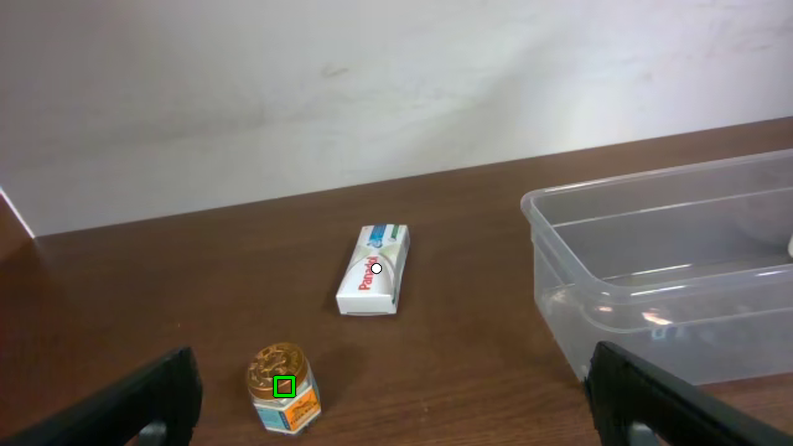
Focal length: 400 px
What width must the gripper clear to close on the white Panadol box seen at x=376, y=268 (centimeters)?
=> approx. 5.2 cm
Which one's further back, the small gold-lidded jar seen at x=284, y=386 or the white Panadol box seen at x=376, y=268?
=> the white Panadol box
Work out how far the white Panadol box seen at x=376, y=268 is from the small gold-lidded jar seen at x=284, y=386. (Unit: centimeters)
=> approx. 15.2 cm
